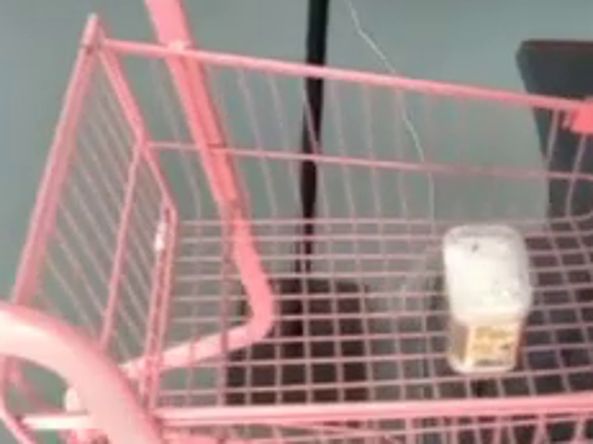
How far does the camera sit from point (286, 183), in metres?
The camera is 1.743 m from point (286, 183).
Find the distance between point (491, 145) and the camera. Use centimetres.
Estimated at 185.9 cm.
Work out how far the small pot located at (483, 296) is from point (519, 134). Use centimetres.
About 131.4 cm, straight-line.
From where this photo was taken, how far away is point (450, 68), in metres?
The camera is 2.073 m from point (450, 68).
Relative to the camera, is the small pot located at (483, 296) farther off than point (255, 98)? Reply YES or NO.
NO
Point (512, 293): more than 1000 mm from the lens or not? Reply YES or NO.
NO
